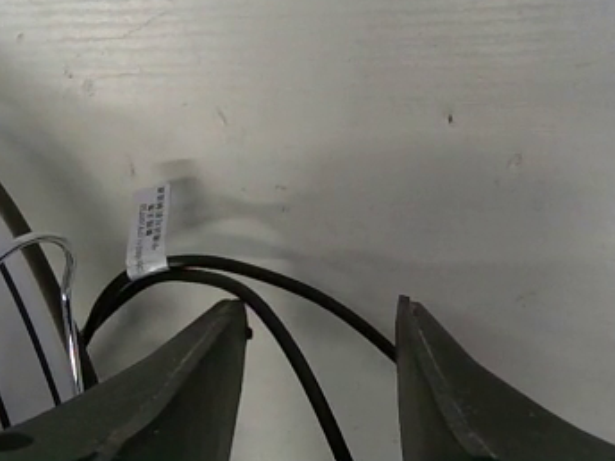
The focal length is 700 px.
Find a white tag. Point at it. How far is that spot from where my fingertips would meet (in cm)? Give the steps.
Where the fingertips would meet: pixel (319, 319), depth: about 14.9 cm
White tag: pixel (152, 202), depth: about 17.2 cm
Ahead = object depth - fingertip depth = 17.2 - 14.9 = 2.3 cm
Right of the fingertips: about -4.2 cm
Down from the fingertips: about -2.6 cm
Total distance = sqrt(ahead^2 + right^2 + down^2) = sqrt(2.3^2 + (-4.2)^2 + (-2.6)^2) = 5.4 cm
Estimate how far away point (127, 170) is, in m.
0.18
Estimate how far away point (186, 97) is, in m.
0.17
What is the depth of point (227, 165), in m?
0.17
